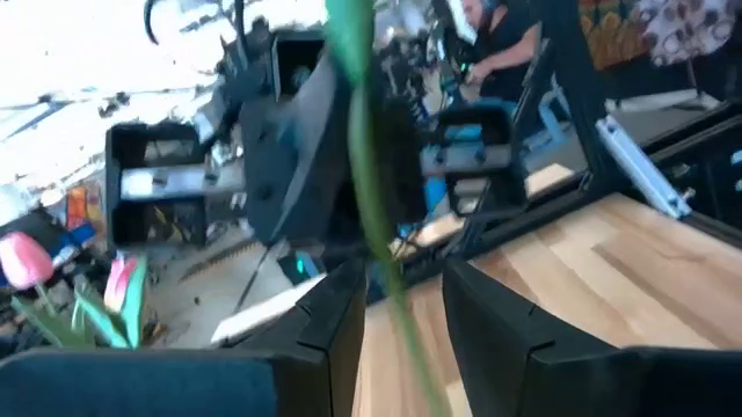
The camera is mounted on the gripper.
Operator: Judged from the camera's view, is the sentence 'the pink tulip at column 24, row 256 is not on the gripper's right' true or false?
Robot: True
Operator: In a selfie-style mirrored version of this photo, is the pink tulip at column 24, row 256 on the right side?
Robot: Yes
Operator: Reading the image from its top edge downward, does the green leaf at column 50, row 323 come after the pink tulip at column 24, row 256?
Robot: Yes
